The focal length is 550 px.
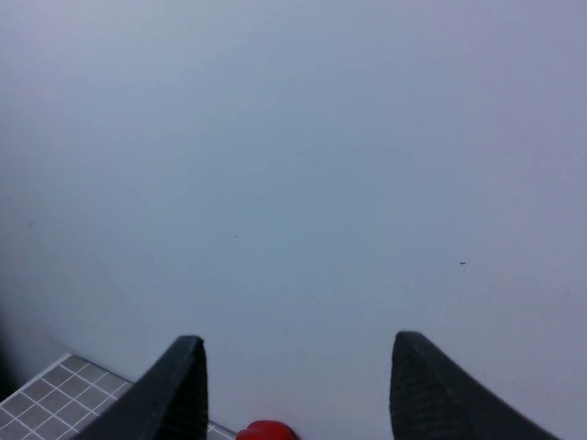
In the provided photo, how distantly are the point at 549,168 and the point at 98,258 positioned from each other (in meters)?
0.631

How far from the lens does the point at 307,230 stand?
59.0 centimetres

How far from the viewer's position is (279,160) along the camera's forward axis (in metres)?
0.560

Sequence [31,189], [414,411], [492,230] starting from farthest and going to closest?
1. [31,189]
2. [492,230]
3. [414,411]

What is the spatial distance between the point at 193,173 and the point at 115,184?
5.56 inches

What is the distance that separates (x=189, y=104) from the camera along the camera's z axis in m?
0.578

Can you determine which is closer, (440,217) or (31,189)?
(440,217)

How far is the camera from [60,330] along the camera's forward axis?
3.288 ft

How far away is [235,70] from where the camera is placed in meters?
0.526

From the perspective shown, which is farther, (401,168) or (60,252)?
(60,252)

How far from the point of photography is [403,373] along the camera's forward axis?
0.107 m

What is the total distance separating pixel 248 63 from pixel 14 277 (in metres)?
0.707

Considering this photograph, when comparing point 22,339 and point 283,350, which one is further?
point 22,339

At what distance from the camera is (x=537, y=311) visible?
0.498 m

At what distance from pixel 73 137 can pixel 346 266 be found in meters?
0.389

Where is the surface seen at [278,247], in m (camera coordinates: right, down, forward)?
(-0.017, 0.031, 0.624)

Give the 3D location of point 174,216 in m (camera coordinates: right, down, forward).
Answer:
(-0.148, -0.004, 0.686)

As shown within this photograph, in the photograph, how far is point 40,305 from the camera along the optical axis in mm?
994

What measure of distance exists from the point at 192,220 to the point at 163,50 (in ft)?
0.679

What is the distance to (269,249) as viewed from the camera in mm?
632

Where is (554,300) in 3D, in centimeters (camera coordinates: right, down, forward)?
(22.5, 7.0, 48.6)

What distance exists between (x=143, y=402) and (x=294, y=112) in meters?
0.451

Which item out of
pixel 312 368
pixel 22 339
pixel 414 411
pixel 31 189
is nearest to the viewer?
pixel 414 411
